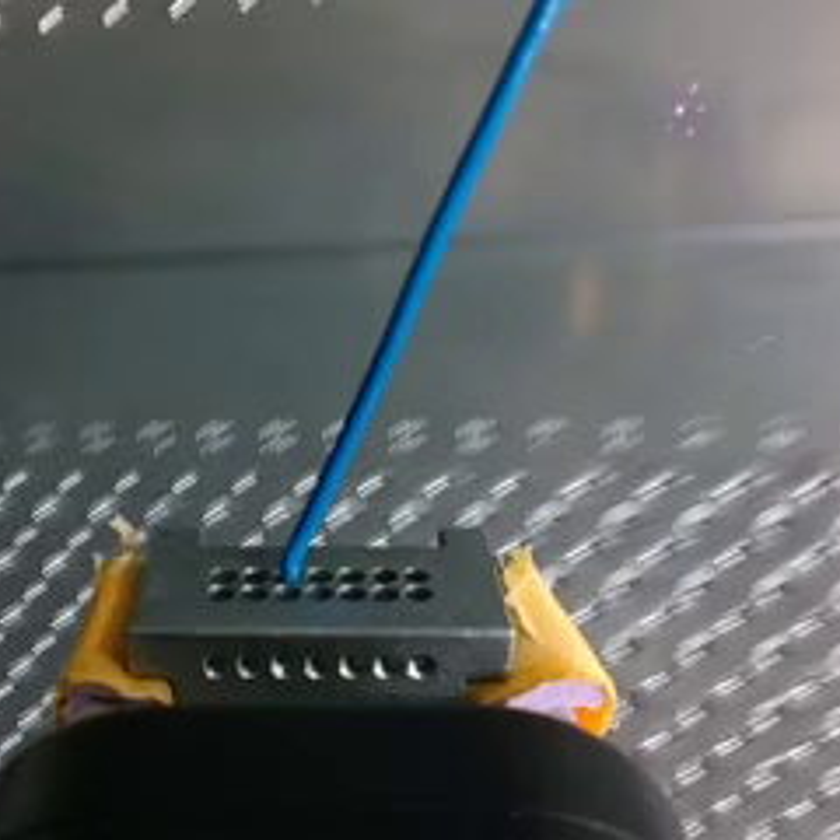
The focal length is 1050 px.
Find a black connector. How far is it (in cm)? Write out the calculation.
Position in the image: (323, 607)
Edges: (131, 613), (506, 617)
Size in pixels = sqrt((506 - 131)**2 + (617 - 613)**2) = 375 px
True size ~ 4.1 cm
Distance = focal length * true size / size in pixels = 1050 * 4.1 / 375 = 11.5 cm
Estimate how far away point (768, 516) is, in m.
0.29
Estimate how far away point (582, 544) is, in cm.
30.5
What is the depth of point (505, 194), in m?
0.28
